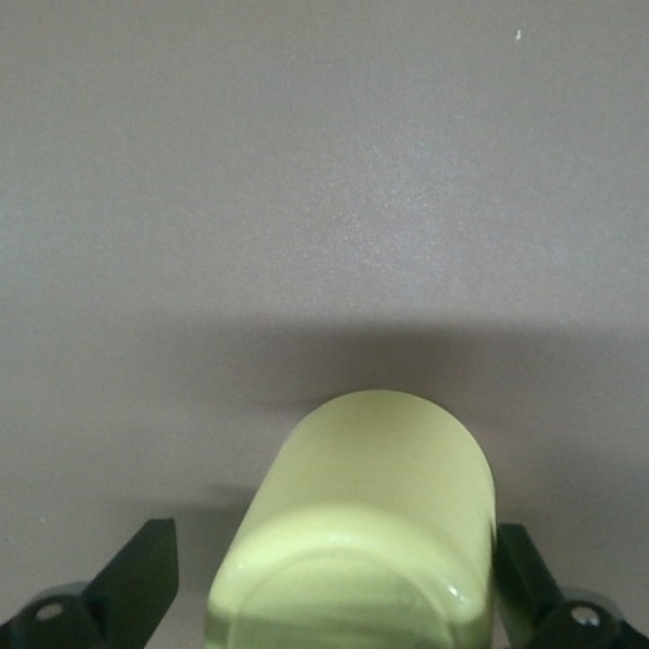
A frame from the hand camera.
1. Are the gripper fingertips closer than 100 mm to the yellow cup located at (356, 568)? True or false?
true
